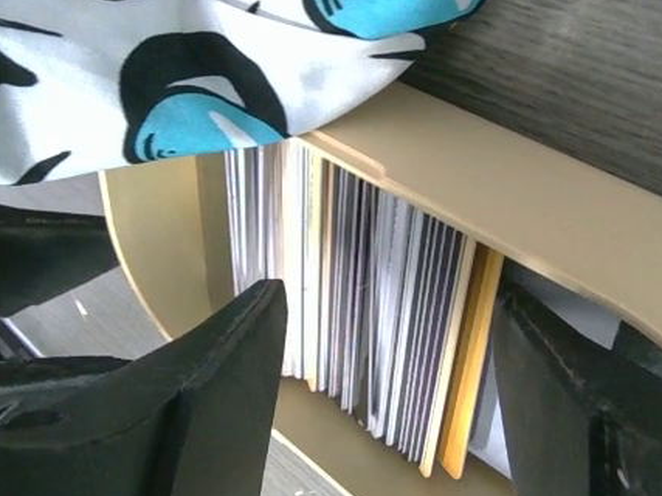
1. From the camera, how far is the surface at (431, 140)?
About 0.130 m.
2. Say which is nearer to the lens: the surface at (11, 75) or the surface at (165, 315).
The surface at (11, 75).
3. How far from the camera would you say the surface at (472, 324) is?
About 0.148 m.
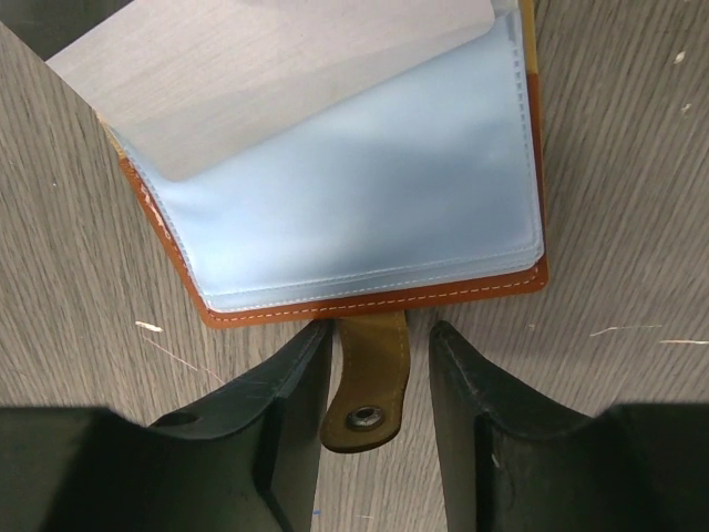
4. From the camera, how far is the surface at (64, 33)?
About 0.097 m.
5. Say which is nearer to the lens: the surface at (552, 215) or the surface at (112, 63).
The surface at (112, 63).
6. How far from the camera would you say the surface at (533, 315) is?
About 0.140 m.
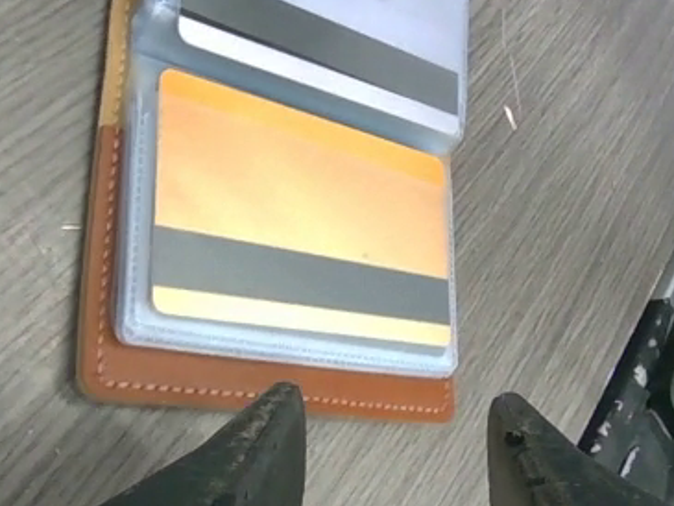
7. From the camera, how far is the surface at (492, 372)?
About 0.241 m.
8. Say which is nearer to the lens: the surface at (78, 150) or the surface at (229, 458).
The surface at (229, 458).
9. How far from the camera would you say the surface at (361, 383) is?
About 0.200 m.
